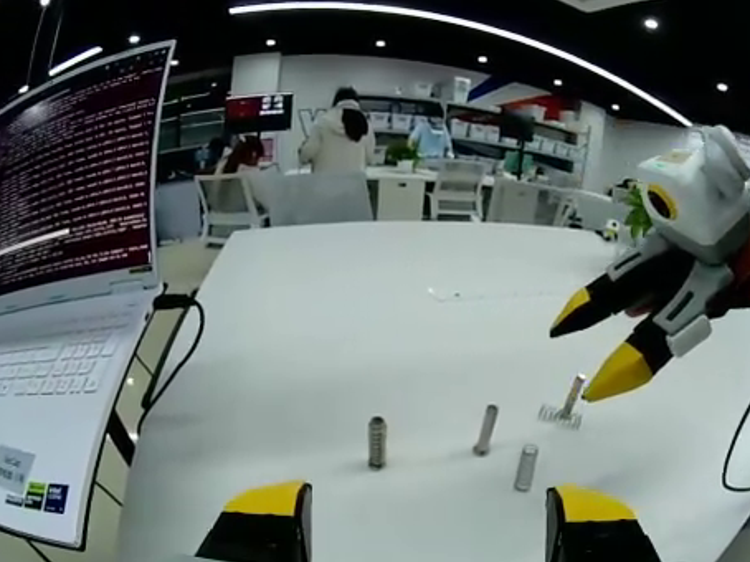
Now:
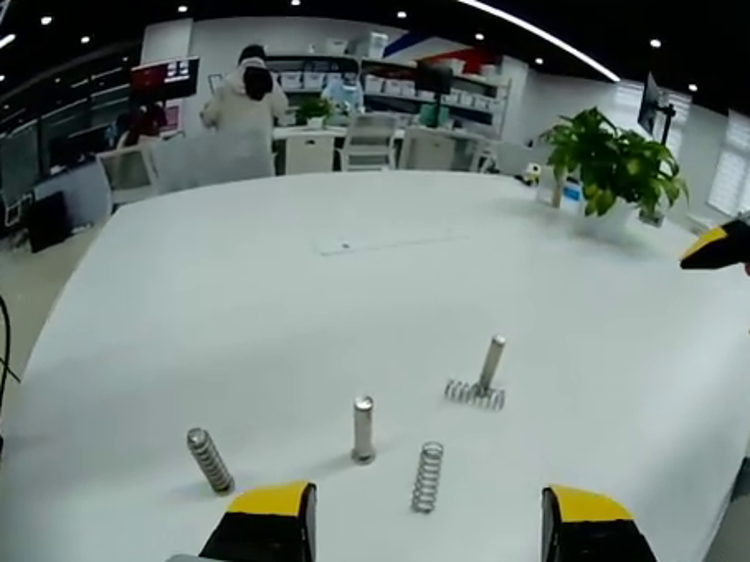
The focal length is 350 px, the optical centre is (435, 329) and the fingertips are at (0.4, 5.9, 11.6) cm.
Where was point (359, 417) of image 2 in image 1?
[487, 419]
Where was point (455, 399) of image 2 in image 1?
[546, 418]
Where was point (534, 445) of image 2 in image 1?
[604, 460]
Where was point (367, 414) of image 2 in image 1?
[493, 417]
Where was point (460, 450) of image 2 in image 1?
[548, 453]
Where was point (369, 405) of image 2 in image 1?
[494, 411]
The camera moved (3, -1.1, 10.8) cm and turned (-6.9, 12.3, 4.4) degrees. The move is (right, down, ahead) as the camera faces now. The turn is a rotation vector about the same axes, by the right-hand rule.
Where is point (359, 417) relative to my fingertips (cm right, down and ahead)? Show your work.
Match in image 1: (487, 419)
Lens distortion: too large to triangulate
Depth by eye ≈ 20.1 cm
Right of the camera ≈ -4.6 cm
Down from the camera ≈ 5.2 cm
Offset = (right, down, depth) - fingertips = (-4.6, 5.2, 20.1) - (0.4, 5.9, 11.6) = (-5.0, -0.7, 8.5) cm
Between the fingers? no
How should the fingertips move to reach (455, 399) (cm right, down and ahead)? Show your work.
Match in image 1: (546, 418)
Lens distortion: too large to triangulate
Depth by eye ≈ 29.3 cm
Right of the camera = (x - centre x) × depth / focal length = (455 - 435) × 29.3 / 350 = 1.7 cm
Down from the camera = (y - centre y) × depth / focal length = (399 - 329) × 29.3 / 350 = 5.9 cm
Offset = (right, down, depth) - fingertips = (1.7, 5.9, 29.3) - (0.4, 5.9, 11.6) = (1.3, 0.0, 17.7) cm
Between the fingers? no
